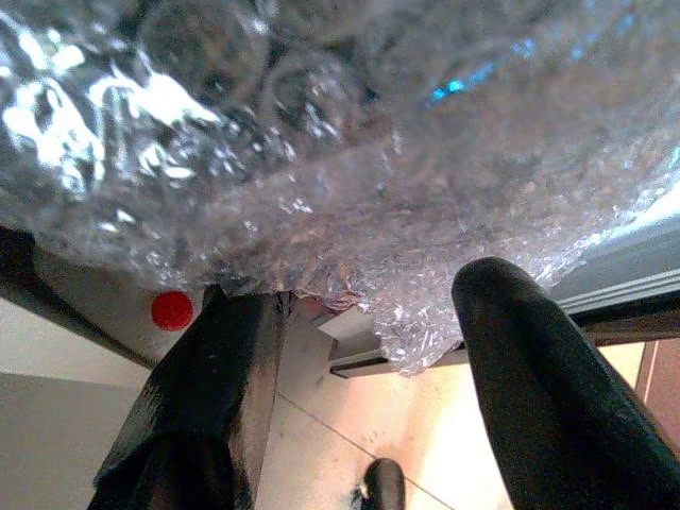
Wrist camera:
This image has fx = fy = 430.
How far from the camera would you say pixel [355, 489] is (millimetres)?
662
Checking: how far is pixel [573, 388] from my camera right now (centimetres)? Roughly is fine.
6
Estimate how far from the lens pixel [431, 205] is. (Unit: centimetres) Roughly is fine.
9
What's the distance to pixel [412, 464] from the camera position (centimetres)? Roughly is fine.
70
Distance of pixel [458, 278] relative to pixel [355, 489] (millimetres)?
660
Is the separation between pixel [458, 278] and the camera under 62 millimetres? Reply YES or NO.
NO.
